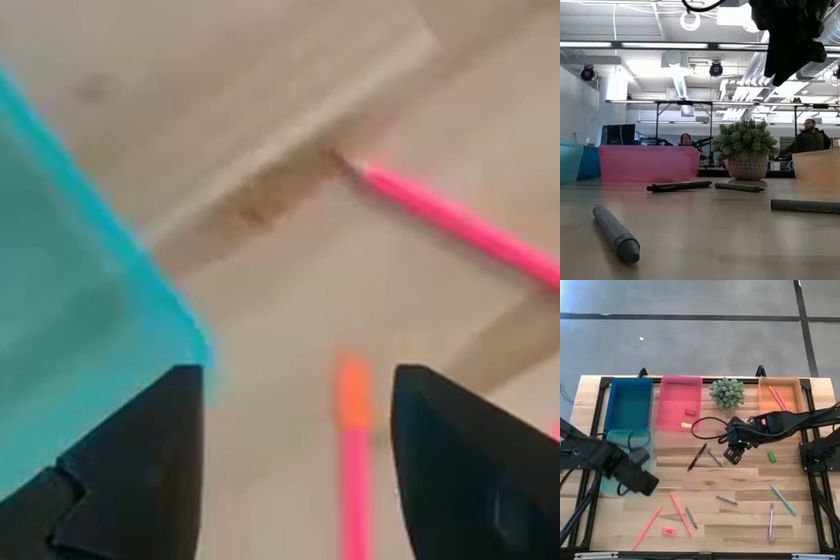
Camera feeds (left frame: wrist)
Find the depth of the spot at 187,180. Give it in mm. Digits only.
249

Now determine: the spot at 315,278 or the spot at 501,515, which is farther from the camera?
spot at 315,278

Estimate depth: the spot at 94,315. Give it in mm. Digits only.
246

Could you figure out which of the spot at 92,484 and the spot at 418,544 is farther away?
spot at 418,544

